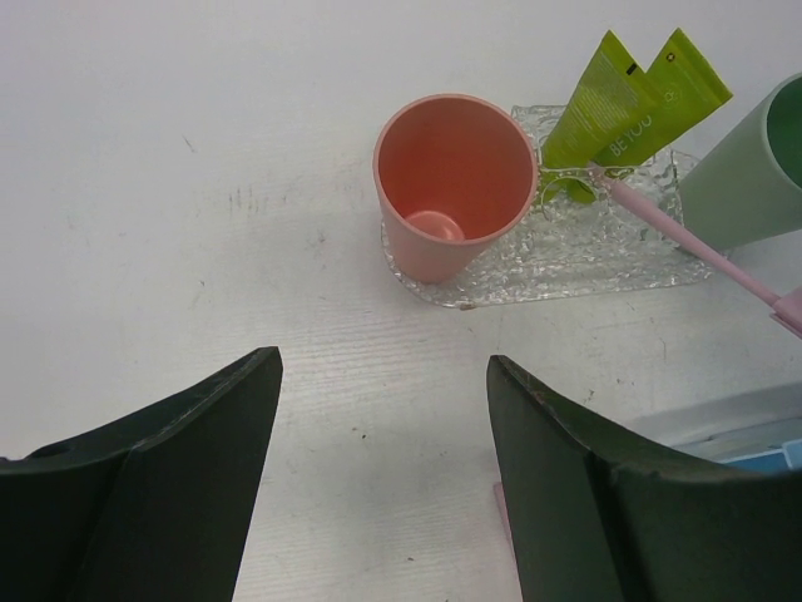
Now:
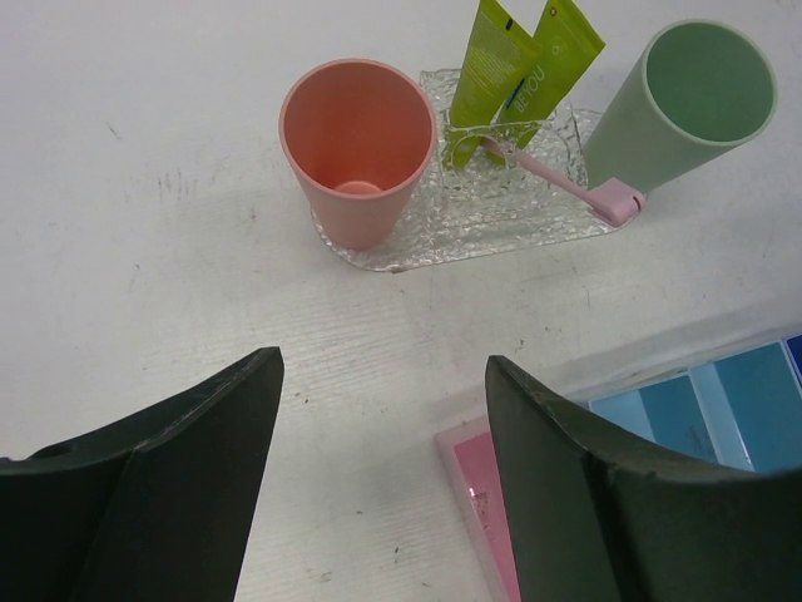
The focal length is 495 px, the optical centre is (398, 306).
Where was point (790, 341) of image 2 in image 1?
out of view
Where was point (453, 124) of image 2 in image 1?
[545, 164]
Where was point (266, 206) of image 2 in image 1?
[336, 230]
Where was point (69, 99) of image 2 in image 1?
[148, 108]
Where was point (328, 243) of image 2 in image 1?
[397, 274]
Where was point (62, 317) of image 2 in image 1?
[124, 329]
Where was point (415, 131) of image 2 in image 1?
[509, 171]
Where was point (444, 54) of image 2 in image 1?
[528, 84]
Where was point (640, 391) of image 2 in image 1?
hidden
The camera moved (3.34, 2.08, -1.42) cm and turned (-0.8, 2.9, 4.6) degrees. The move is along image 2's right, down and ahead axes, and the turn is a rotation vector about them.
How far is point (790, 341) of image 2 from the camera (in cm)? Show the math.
Match in image 1: out of view, so can't triangulate
Estimated depth ≈ 40.5 cm
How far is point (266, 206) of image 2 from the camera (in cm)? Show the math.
Match in image 1: (336, 230)
Lens distortion: small
With the camera's turn undone = (336, 230) rotated by (0.8, -2.9, -4.6) degrees = (304, 229)
Parallax in x = 304 - 266 = 38 px
Pixels from centre = 304 - 398 = -94 px
Depth = (focal length × move right - pixels from centre × move ahead) / parallax = (495 × 3.34 - (-94) × (-1.42)) / 38 = (1653.3 - 133.48) / 38 = 1519.82 / 38 = 40.0 cm
